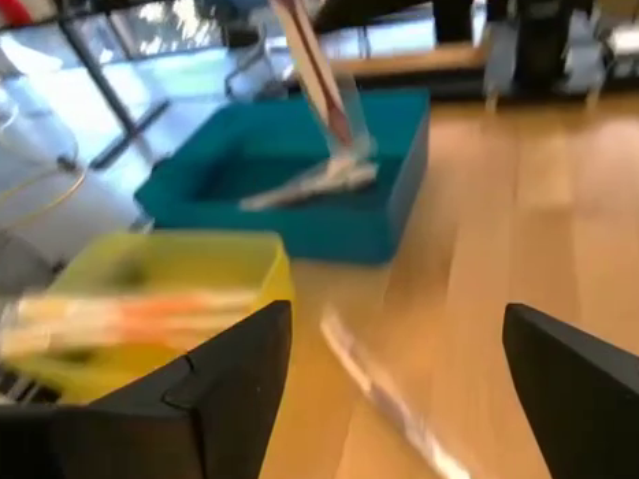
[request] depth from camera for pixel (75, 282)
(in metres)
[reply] approximately 0.379 m
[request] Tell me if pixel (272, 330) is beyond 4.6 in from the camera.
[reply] no
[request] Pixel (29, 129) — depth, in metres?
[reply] approximately 3.411 m
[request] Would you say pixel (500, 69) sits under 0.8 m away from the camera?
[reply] yes
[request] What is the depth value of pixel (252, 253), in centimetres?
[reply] approximately 34.8 cm
